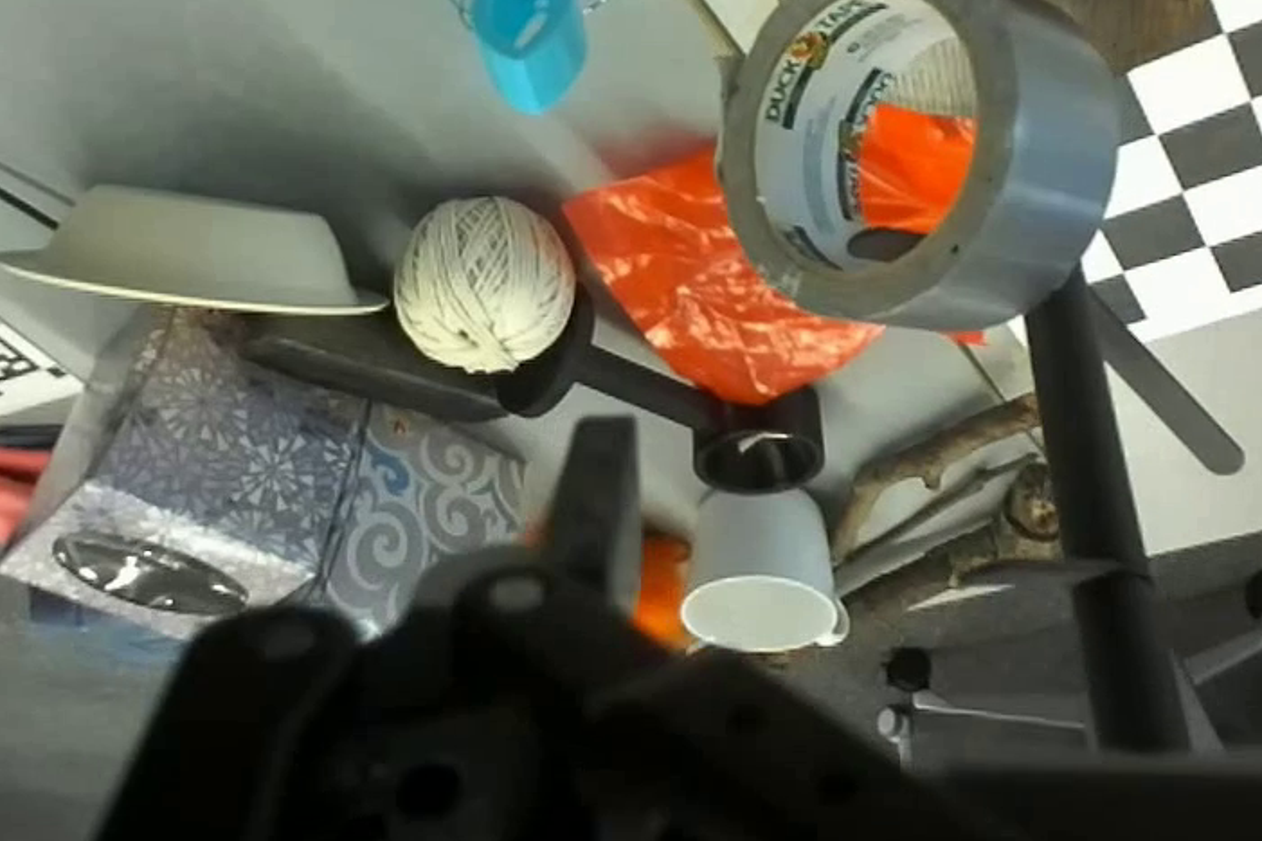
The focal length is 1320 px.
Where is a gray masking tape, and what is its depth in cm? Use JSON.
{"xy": [899, 2], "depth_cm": 37.0}
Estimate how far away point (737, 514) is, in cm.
74.0
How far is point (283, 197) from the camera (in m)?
0.63
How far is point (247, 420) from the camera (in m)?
0.61
